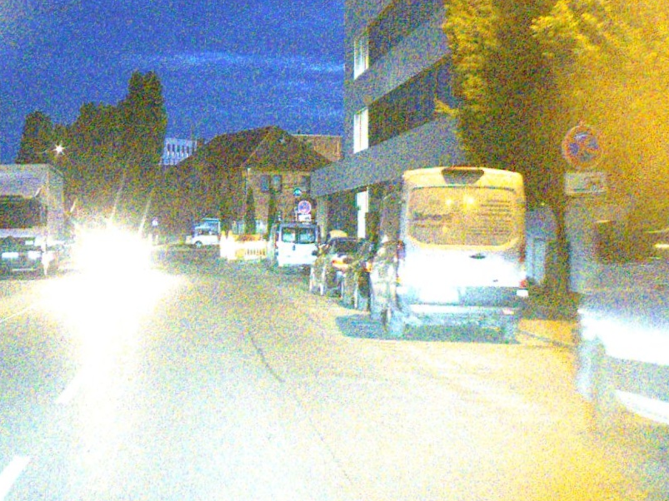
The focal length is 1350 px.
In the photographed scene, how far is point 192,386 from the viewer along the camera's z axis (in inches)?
522

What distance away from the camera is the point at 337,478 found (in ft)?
27.6

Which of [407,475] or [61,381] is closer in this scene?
[407,475]

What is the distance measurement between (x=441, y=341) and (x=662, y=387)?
34.3 ft

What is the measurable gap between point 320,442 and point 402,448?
68 cm

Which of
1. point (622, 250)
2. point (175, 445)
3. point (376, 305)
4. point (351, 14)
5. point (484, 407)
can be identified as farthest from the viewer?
point (351, 14)

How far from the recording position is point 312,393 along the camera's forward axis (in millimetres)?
13070

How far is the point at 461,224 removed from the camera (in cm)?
2016

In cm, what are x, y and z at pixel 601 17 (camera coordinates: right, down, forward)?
(434, -362, 2230)

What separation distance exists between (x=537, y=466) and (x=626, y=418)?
2.01 m

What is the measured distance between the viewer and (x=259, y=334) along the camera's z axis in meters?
20.2

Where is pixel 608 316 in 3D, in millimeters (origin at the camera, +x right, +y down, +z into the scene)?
(2113, 487, 10614)

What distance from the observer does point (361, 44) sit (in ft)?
210

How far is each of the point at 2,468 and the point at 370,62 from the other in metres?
53.7

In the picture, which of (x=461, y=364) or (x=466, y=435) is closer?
(x=466, y=435)

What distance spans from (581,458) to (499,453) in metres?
0.58

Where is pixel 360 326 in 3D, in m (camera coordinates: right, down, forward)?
(0.42, 1.22, 22.62)

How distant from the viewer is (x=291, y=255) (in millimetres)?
52458

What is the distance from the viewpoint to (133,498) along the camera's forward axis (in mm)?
7663

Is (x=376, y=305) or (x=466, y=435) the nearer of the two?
(x=466, y=435)

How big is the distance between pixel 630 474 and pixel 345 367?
6827mm

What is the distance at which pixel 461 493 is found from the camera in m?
8.07

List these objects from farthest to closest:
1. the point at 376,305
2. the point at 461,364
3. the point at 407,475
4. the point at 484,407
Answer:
the point at 376,305 > the point at 461,364 > the point at 484,407 > the point at 407,475
